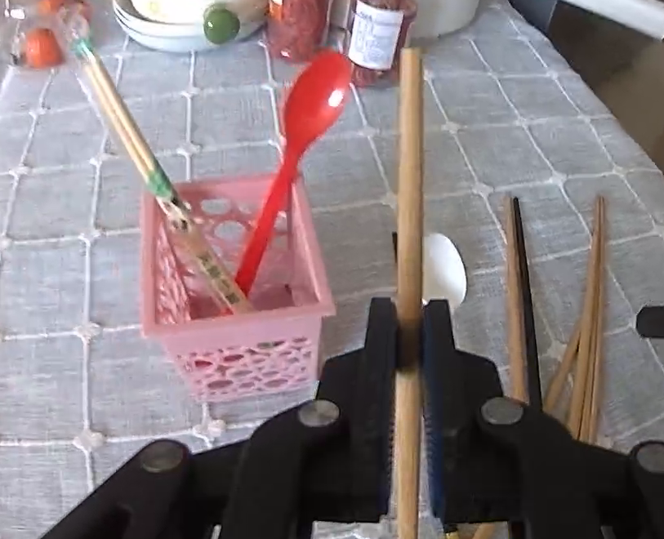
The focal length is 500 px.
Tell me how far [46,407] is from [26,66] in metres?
0.334

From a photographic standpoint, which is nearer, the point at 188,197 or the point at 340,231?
the point at 188,197

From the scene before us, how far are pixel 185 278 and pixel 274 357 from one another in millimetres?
77

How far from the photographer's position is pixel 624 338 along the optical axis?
11.76 inches

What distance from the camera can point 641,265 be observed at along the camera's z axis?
1.094 feet

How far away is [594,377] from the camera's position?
0.279 metres

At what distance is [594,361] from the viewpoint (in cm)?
28.7

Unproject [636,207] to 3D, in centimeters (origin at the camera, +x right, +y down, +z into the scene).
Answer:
(25.5, -4.5, 36.5)

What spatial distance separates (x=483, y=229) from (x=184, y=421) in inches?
9.34

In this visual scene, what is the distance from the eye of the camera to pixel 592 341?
294 millimetres

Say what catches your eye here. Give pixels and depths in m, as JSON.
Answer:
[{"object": "spoon", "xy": [315, 99], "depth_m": 0.212}, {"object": "basket", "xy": [234, 321], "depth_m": 0.192}]

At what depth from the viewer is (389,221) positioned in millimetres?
346

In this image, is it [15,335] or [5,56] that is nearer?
[15,335]

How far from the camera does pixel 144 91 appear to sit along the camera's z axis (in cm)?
39.9

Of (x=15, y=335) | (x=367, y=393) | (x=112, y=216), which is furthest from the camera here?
(x=112, y=216)

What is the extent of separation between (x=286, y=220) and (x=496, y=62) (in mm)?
335

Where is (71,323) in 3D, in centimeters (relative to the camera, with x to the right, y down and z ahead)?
(-16.4, 3.9, 28.5)

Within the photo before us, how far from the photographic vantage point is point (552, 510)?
5.5cm
